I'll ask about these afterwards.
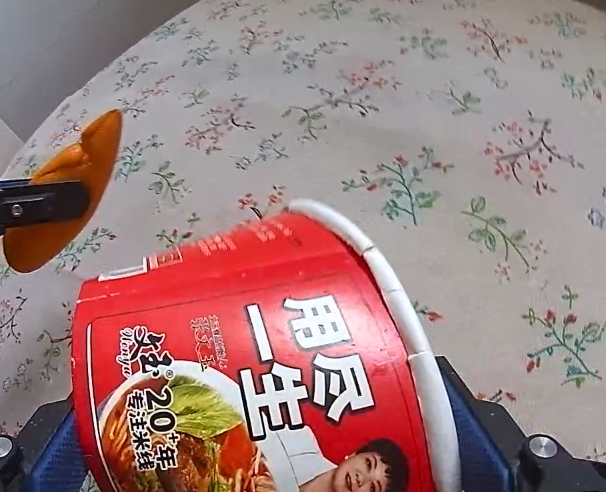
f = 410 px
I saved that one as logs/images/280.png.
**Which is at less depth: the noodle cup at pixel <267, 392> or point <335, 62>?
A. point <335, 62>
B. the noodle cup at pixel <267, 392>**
B. the noodle cup at pixel <267, 392>

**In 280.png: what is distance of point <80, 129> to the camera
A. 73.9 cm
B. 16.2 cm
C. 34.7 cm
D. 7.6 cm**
C. 34.7 cm

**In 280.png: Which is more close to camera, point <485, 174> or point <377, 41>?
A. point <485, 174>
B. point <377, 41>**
A. point <485, 174>

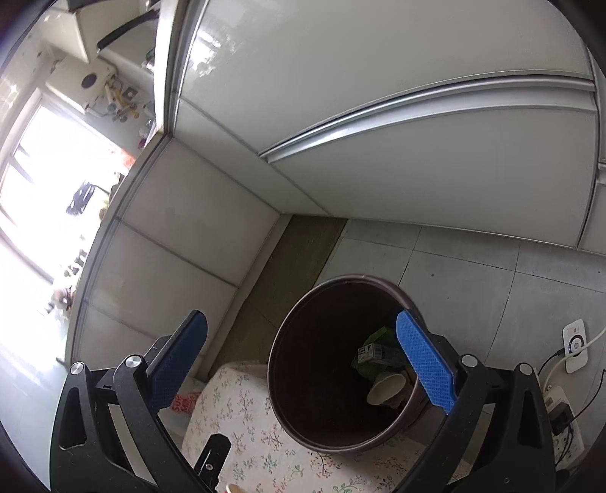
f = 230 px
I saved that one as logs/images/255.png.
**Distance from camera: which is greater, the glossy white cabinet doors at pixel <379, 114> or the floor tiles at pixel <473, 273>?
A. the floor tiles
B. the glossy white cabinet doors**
A. the floor tiles

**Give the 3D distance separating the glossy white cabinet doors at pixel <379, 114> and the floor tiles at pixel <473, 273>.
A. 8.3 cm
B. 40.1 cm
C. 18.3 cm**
B. 40.1 cm

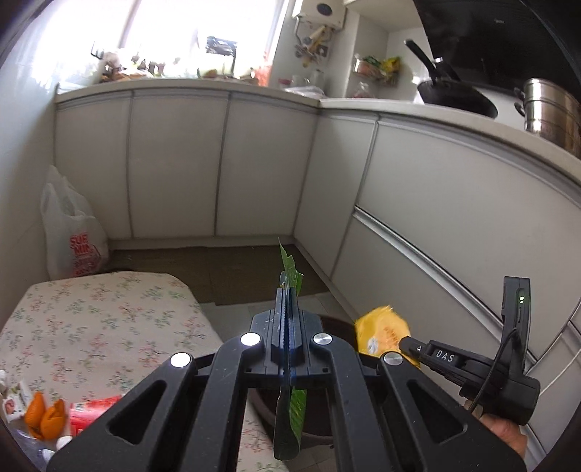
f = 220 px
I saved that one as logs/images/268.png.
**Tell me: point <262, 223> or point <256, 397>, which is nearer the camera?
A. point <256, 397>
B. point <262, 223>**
A. point <256, 397>

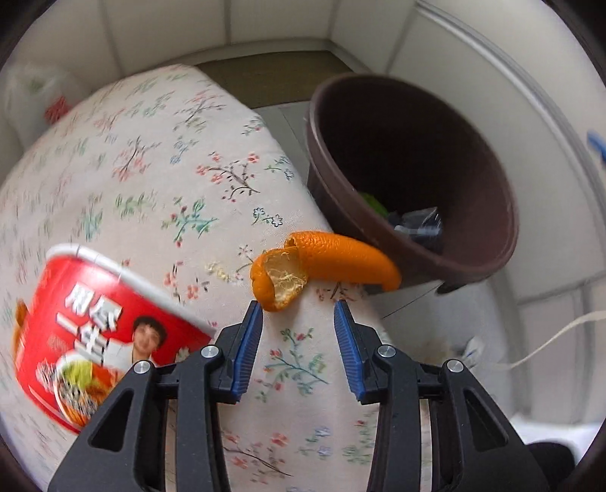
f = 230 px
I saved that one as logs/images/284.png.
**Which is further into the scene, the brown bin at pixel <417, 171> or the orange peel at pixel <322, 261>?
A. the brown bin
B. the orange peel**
A. the brown bin

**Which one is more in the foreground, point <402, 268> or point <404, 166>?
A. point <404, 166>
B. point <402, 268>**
B. point <402, 268>

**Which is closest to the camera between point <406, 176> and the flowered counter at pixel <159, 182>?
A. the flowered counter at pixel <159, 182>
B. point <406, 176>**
A. the flowered counter at pixel <159, 182>

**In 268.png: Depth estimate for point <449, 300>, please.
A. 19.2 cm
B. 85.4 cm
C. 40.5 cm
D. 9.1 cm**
C. 40.5 cm

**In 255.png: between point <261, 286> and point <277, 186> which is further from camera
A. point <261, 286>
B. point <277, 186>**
A. point <261, 286>

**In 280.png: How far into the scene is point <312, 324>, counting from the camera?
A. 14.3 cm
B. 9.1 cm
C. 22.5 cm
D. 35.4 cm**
B. 9.1 cm

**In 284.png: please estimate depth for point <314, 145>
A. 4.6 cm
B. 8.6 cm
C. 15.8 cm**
C. 15.8 cm

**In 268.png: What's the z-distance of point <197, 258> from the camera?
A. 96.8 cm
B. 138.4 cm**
A. 96.8 cm

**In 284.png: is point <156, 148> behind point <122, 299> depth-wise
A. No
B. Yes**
B. Yes

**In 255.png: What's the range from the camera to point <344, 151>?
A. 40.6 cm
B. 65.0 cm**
A. 40.6 cm

